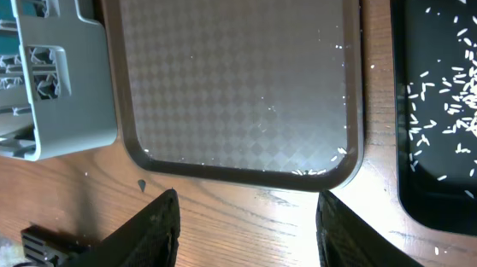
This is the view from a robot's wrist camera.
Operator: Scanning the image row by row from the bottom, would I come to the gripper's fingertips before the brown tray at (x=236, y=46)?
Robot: Yes.
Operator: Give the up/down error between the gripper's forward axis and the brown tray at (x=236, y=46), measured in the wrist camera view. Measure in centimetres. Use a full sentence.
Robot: Seen from the wrist camera, the brown tray at (x=236, y=46) sits off the gripper axis vertically, at 1.5 cm up.
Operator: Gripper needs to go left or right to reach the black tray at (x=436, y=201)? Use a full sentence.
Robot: To center on the black tray at (x=436, y=201), the arm must translate right.
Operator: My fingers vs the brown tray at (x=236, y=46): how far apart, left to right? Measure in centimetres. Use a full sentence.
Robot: In the left-right direction, the brown tray at (x=236, y=46) is displaced from the claw by 1.0 cm to the left.
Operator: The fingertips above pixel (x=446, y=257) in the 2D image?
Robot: Yes.
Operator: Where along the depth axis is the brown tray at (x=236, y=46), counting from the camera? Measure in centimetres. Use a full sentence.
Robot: From the viewpoint of this photo, the brown tray at (x=236, y=46) is 28.4 cm away.
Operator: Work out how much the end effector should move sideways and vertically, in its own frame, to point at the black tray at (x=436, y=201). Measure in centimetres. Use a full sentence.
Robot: Move the gripper 15.2 cm to the right and 8.5 cm down.
